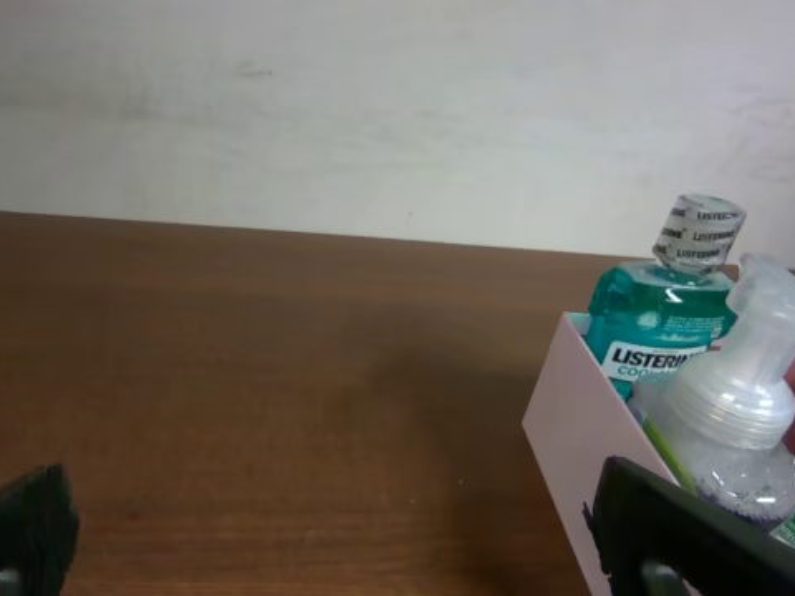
Prompt: If the end effector travels 7.4 centimetres straight along where it's pointed, does it stop short of the teal mouthwash bottle located at (660,313)? Yes or no?
Response: yes

Prompt: Tell me whether the teal mouthwash bottle located at (660,313) sits left of the fingers. Yes or no?
Response: no

Prompt: How long is a straight line from the fingertips to the smaller bottle located at (714,411)?
Response: That's about 19 centimetres.

